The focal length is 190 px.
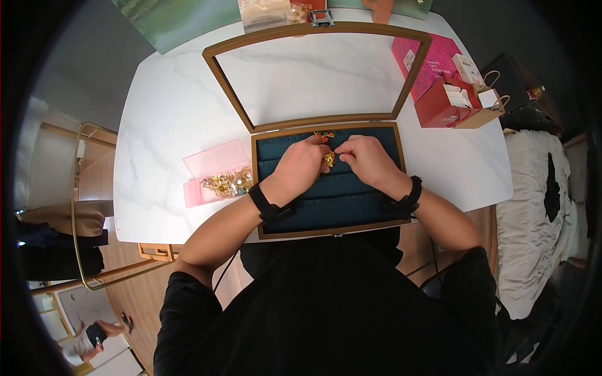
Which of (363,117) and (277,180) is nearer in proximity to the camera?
(277,180)

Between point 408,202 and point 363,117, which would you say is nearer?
point 408,202

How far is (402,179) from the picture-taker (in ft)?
1.033

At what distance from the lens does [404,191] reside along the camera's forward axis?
310 millimetres

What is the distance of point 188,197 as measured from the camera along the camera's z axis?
0.456 m

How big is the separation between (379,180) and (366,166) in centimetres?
3.5

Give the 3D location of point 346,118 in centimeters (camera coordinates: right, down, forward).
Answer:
(9.0, -17.4, 41.3)

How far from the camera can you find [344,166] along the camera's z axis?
1.384ft

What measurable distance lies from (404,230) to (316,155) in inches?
39.91

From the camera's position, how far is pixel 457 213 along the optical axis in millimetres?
288

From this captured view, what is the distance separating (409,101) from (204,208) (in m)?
0.636

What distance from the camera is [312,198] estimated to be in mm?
422

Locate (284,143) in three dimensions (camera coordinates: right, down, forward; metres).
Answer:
(-0.053, -0.119, 0.437)

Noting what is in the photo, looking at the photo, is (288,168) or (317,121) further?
(317,121)

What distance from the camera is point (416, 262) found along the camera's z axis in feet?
3.343

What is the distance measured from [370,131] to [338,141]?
0.279ft

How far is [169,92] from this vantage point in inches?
19.67

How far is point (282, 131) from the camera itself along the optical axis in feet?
1.406

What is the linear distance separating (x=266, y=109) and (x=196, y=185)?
27.8cm

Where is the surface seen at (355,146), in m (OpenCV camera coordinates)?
(0.090, -0.090, 0.348)

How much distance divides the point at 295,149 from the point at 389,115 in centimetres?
25.3
